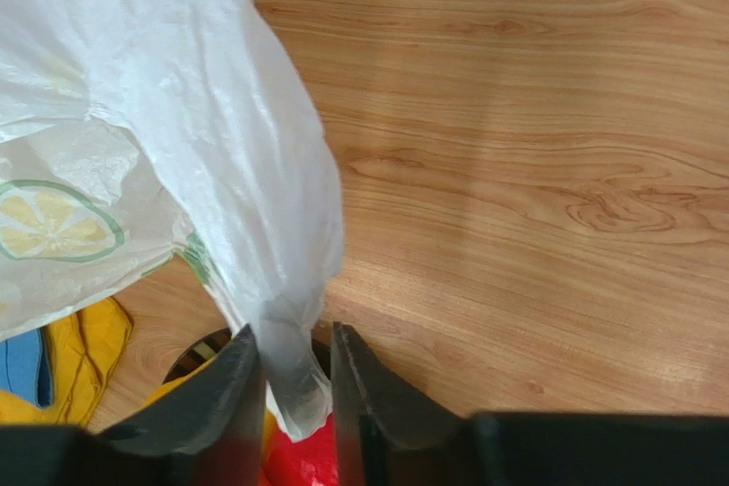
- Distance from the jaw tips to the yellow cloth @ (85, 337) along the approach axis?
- about 16.7 centimetres
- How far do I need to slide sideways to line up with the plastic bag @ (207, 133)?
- left by 2.1 centimetres
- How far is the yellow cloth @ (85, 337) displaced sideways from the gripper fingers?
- left by 19.3 centimetres
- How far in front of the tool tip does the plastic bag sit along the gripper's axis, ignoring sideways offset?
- about 2.1 centimetres
